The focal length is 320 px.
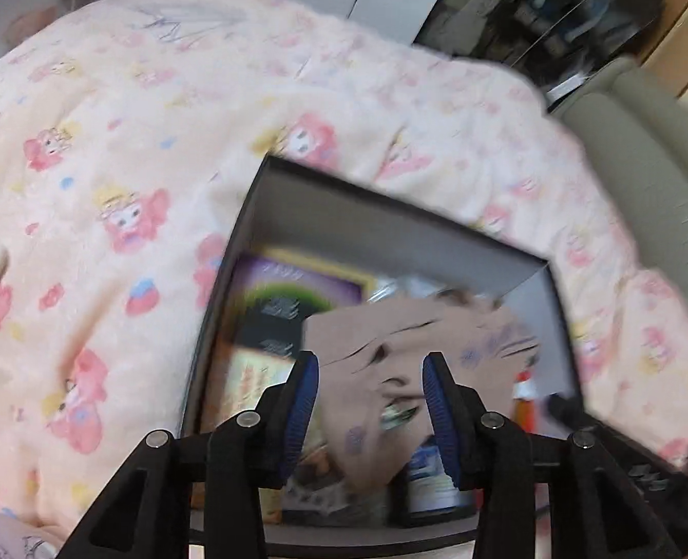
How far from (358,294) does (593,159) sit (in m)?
1.06

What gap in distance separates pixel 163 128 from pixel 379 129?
278mm

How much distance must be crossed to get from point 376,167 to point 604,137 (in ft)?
3.32

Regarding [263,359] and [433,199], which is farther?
[433,199]

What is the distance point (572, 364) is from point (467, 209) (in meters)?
0.25

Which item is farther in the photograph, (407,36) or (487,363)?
(407,36)

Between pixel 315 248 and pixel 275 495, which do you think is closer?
pixel 275 495

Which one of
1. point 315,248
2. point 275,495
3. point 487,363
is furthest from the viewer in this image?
point 315,248

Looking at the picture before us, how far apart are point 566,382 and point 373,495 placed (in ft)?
0.66

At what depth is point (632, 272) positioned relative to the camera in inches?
17.14

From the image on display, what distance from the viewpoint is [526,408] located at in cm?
24.7

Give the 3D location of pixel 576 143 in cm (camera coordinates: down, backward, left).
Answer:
(-47.0, -78.5, -78.4)

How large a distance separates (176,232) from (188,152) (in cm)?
10.4

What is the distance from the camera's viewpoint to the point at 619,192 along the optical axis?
0.66 meters

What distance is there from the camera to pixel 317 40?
2.048 ft

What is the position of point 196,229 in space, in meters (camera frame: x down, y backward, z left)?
(-0.042, -0.246, 0.125)

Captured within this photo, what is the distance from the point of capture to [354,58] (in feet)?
1.95

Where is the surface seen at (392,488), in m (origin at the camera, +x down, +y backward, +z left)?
(0.143, -0.180, -0.030)

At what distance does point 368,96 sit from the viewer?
479 millimetres

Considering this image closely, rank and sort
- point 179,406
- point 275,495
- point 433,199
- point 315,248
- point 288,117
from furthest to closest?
1. point 433,199
2. point 288,117
3. point 315,248
4. point 179,406
5. point 275,495

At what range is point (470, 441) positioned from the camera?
0.229ft

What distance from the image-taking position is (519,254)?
27.8 centimetres

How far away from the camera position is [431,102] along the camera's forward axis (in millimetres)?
610
